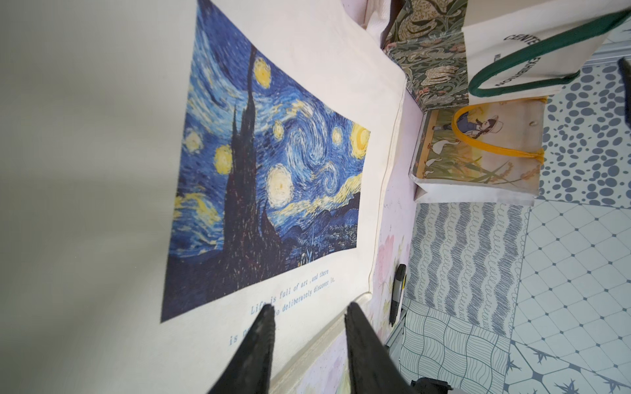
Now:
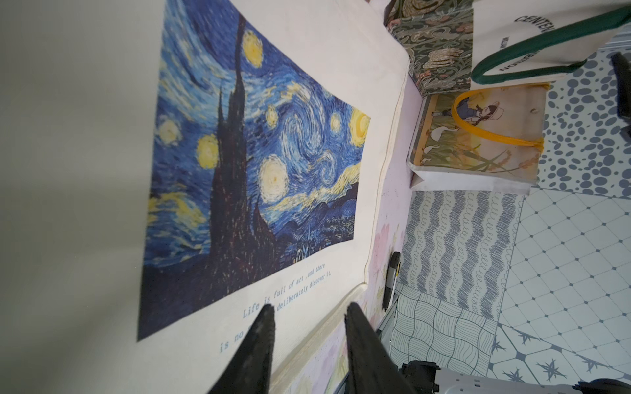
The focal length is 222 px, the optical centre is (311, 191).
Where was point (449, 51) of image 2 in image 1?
[445, 69]
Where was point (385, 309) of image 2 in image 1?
[392, 324]
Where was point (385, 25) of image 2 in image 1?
[382, 48]
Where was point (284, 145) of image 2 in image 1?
[289, 155]
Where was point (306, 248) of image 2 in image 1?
[310, 253]
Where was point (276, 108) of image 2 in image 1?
[282, 123]
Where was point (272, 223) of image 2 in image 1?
[278, 227]
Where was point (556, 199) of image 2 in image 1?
[563, 210]
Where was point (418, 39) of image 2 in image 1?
[415, 59]
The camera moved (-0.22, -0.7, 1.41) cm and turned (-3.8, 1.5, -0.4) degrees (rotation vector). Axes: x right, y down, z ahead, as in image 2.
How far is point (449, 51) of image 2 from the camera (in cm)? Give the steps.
In image 1: (445, 69)
Lens distortion: small, but non-square pixels can throw off triangulation
Depth: about 33.6 cm
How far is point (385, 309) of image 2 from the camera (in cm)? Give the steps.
In image 1: (392, 324)
Lens distortion: small, but non-square pixels can throw off triangulation
Depth: about 57.1 cm
